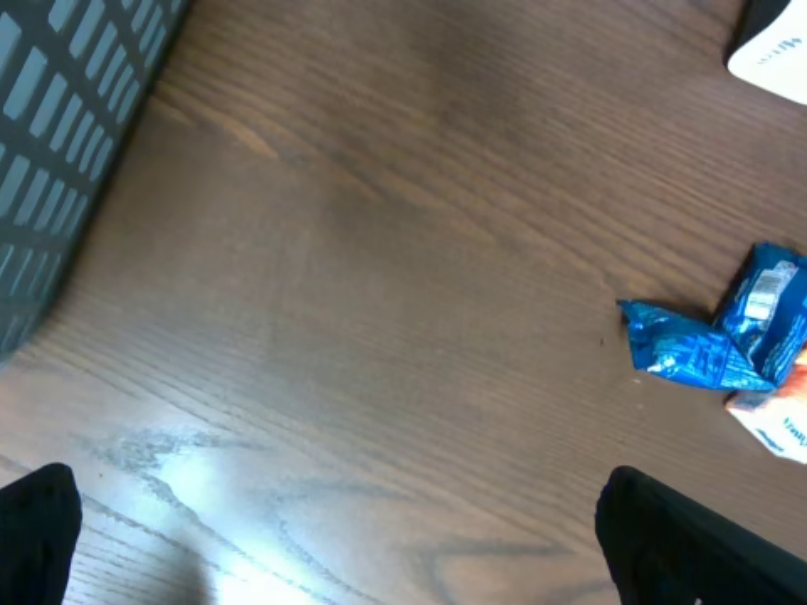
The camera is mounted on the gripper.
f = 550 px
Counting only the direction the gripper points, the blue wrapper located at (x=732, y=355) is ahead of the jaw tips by 9in.
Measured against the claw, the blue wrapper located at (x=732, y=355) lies right.
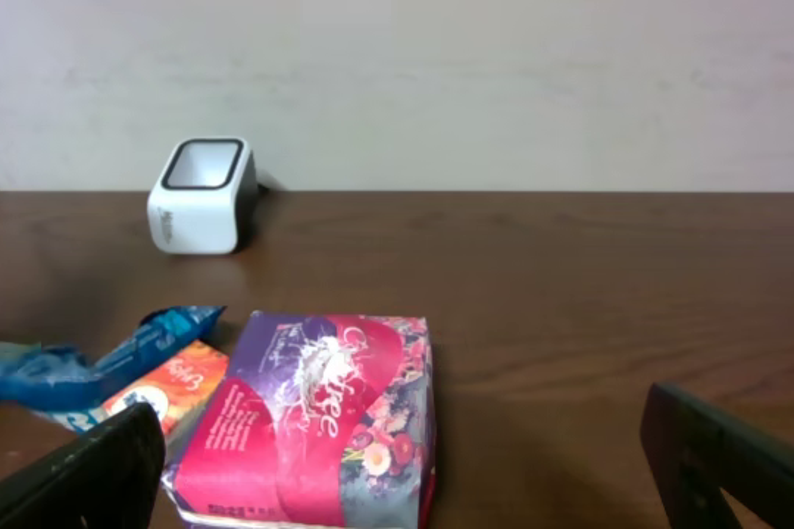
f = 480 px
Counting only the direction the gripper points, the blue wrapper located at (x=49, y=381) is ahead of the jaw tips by 6in.
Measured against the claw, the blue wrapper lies left.
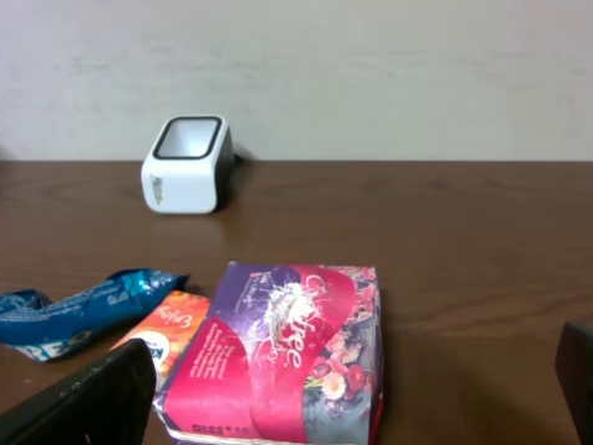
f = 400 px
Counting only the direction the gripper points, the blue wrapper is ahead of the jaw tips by 6in.
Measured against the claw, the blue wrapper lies left.
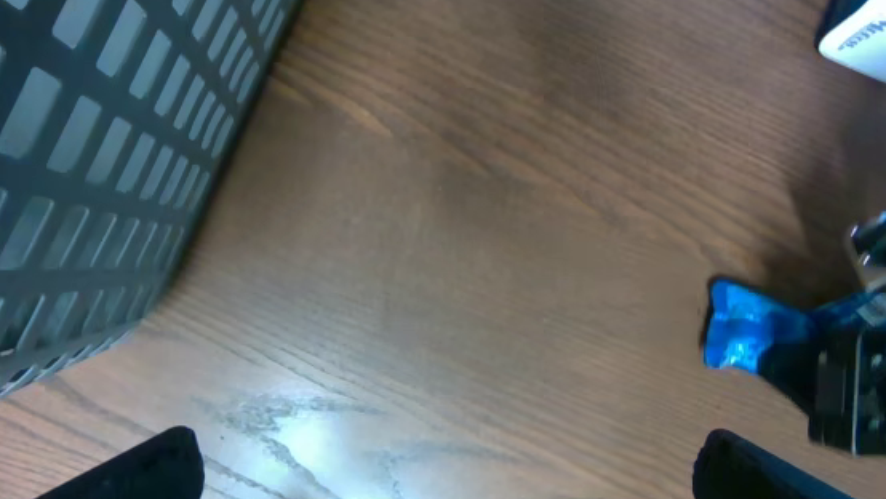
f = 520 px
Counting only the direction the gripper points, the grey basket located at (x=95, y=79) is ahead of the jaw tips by 5in.
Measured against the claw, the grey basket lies left.
